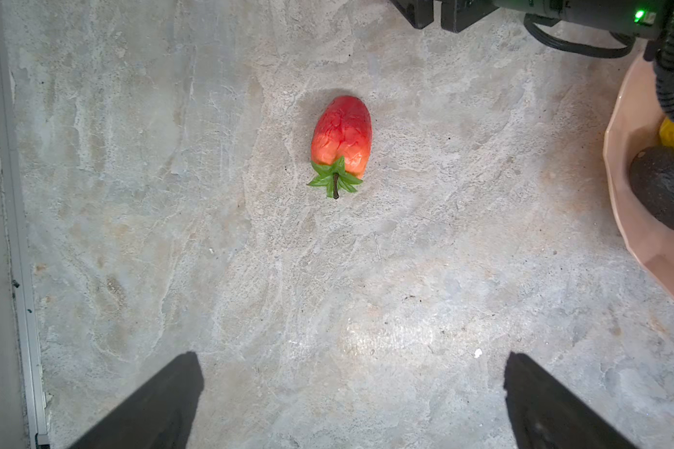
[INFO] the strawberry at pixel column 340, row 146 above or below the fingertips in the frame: Above.
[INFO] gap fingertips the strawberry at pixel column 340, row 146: 18.0 cm.
